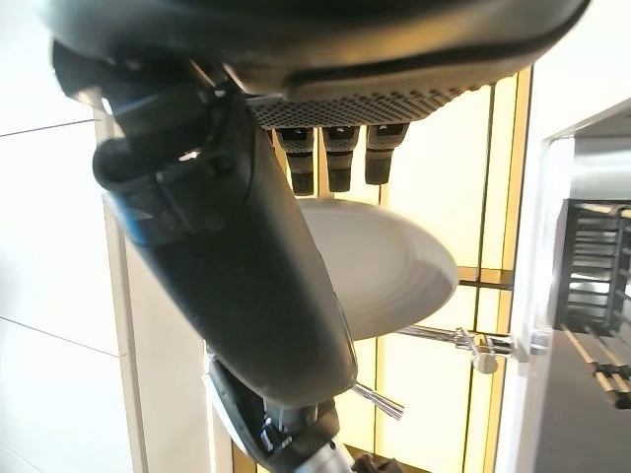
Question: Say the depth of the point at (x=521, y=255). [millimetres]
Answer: 582 millimetres

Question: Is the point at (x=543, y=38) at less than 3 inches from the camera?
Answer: Yes

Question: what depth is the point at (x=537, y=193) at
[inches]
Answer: 20.6 inches

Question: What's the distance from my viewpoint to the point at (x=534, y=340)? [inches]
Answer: 21.1 inches

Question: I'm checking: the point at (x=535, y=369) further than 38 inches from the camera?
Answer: No

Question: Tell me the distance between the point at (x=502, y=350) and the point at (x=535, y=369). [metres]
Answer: 0.077 metres

